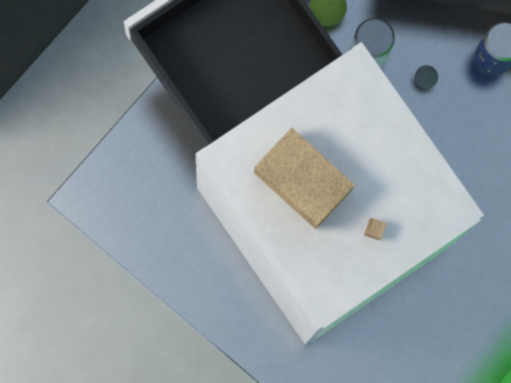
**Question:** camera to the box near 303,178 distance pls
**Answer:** 2.70 meters

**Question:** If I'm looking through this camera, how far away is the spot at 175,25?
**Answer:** 2.91 meters

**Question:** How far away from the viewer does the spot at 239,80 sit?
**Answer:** 2.90 meters

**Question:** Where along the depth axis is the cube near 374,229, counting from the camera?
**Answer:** 2.73 meters

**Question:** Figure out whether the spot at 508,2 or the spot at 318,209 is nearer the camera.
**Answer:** the spot at 318,209

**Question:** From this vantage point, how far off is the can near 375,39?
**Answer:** 3.04 meters

